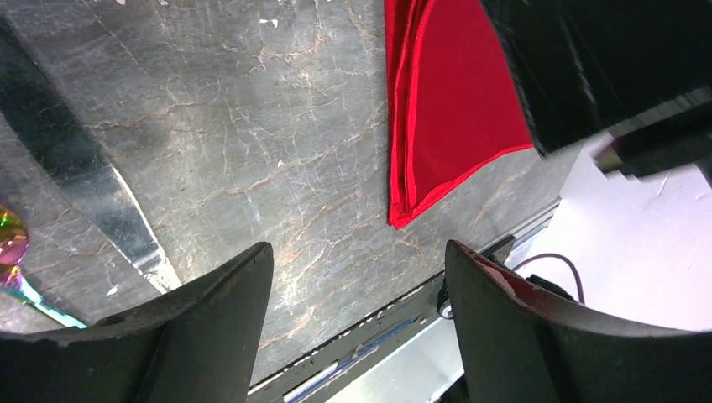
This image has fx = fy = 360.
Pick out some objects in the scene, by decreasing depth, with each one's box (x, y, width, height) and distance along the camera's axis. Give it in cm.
1. red cloth: [385, 0, 146, 229]; 29.9 cm
2. iridescent metallic utensil: [0, 206, 86, 122]; 12.7 cm
3. iridescent metallic utensil: [0, 18, 181, 275]; 12.6 cm

